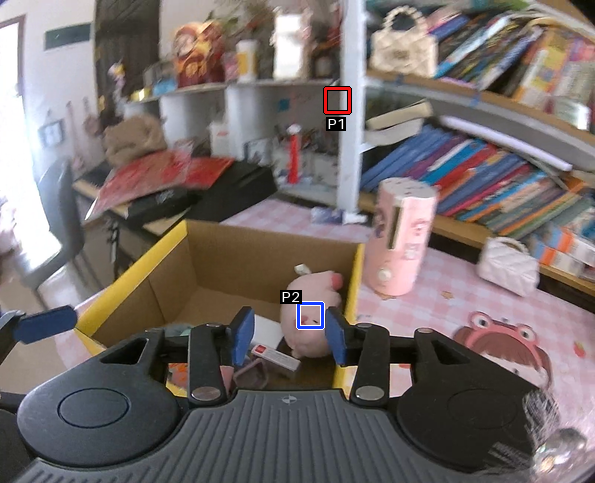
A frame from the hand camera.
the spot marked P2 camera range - 10.8 in
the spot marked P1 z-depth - 30.5 in
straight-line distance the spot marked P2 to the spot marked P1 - 29.0 in
